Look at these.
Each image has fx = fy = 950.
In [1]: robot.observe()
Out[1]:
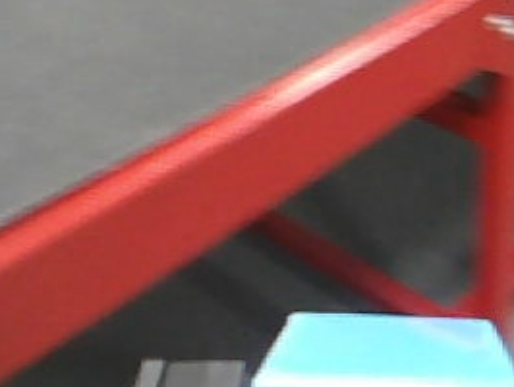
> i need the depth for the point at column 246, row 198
About 83.8 centimeters.
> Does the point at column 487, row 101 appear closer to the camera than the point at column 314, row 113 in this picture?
nope
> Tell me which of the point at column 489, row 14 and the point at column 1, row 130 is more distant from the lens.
Probably the point at column 489, row 14.
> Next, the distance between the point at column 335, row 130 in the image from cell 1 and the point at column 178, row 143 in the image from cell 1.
Around 16.2 centimeters.
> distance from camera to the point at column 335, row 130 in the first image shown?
88.1 centimeters.
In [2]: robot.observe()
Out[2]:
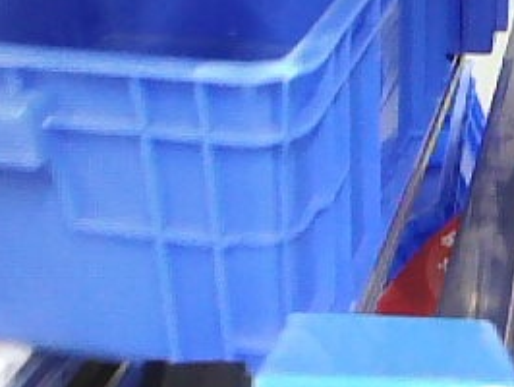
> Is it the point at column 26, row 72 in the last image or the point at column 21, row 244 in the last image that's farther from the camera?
The point at column 21, row 244 in the last image sits farther back.
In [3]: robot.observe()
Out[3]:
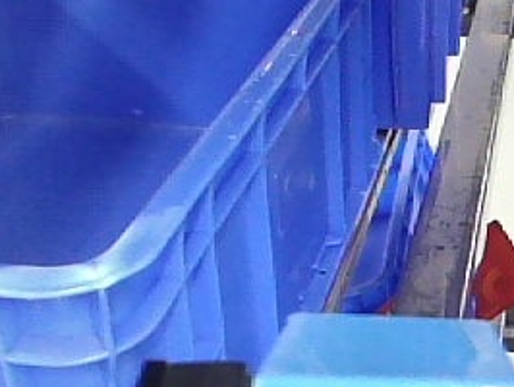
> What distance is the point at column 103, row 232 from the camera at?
The camera is 63.2 centimeters from the point at column 103, row 232.
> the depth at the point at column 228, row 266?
Somewhere near 39.2 centimeters.
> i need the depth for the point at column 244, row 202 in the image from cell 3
Roughly 40.4 centimeters from the viewpoint.
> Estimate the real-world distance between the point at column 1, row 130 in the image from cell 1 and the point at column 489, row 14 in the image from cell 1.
Just about 49.1 centimeters.
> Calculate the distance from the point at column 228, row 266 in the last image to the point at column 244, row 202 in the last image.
Around 2.9 centimeters.
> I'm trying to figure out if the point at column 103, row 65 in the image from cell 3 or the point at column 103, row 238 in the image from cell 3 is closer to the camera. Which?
Looks like the point at column 103, row 238 in the image from cell 3.
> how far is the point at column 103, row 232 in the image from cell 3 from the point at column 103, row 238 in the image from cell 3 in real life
That's roughly 0.7 centimeters.
